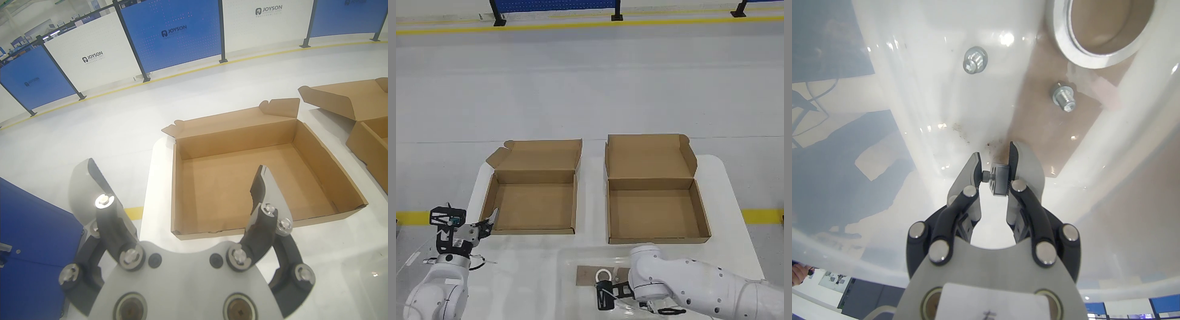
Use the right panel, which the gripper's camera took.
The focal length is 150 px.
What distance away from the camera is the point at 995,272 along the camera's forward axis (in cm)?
5.3

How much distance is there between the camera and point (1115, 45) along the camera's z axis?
0.069 meters

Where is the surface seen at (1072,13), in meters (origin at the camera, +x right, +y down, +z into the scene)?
(0.040, -0.066, 0.065)

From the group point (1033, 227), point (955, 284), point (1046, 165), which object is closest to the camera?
point (955, 284)

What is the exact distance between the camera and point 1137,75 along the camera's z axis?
0.085m

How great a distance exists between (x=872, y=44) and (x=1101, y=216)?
257 mm

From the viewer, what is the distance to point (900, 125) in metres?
0.116

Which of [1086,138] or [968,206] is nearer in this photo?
[968,206]

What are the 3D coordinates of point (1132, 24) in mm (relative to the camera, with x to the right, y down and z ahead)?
(70, -62, 63)

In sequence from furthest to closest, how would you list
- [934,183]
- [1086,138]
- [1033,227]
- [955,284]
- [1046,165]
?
1. [934,183]
2. [1046,165]
3. [1086,138]
4. [1033,227]
5. [955,284]

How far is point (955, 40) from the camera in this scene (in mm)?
77

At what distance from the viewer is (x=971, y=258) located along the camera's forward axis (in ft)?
0.187

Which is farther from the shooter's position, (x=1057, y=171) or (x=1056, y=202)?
(x=1056, y=202)

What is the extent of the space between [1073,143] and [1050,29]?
8.9 cm

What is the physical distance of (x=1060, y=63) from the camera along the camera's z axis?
83 millimetres

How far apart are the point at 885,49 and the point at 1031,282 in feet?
0.441

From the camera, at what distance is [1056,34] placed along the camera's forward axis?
6.4 centimetres

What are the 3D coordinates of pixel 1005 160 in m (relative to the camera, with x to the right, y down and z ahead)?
(0.015, 0.008, 0.143)

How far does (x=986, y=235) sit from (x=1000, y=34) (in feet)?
1.102

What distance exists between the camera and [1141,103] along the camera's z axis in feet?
0.320

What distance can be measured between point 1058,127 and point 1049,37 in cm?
6.2

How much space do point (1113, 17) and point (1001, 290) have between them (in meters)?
0.128
